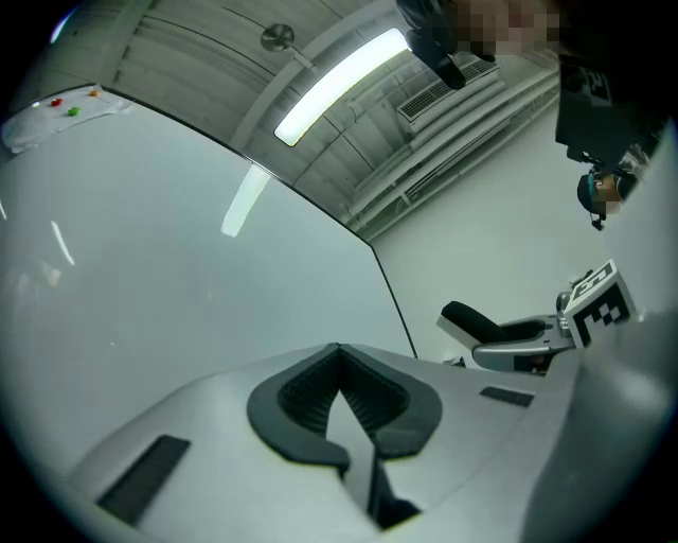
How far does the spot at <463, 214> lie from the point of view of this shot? 125.4 centimeters
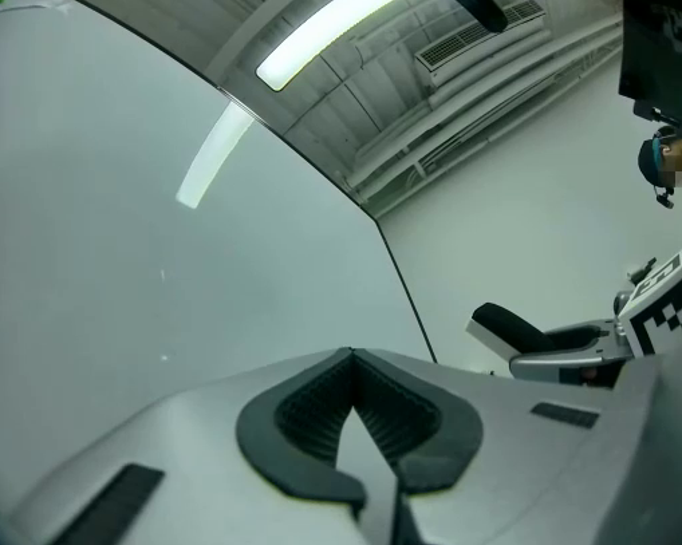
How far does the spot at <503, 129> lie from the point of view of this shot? 109.6 centimeters
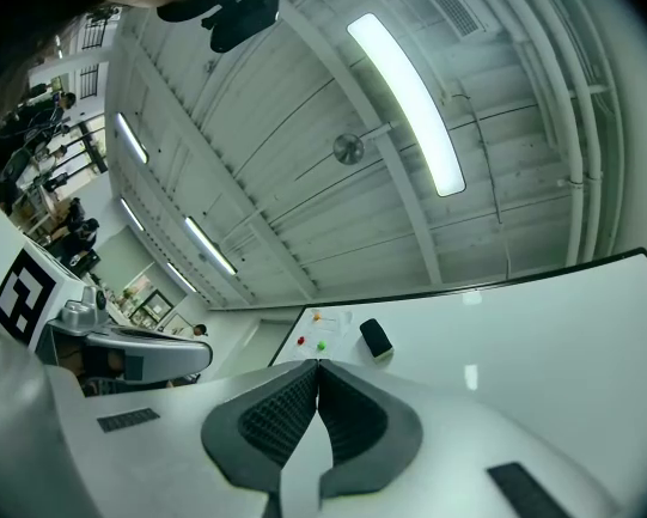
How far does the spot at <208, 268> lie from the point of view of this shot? 379.3 centimeters
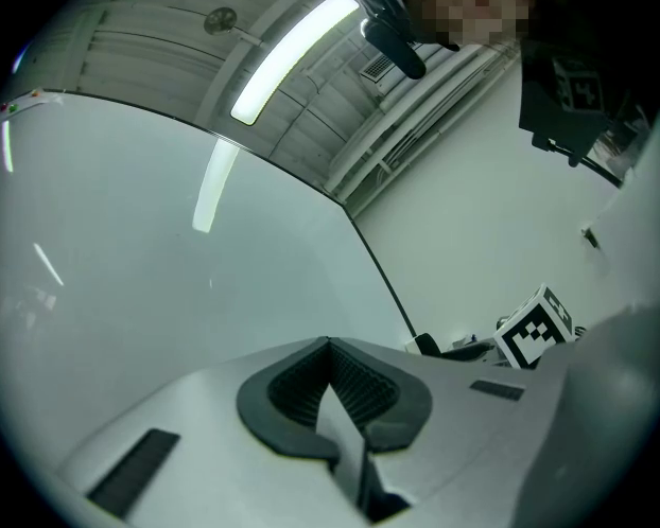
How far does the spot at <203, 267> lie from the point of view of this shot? 12.2 centimeters
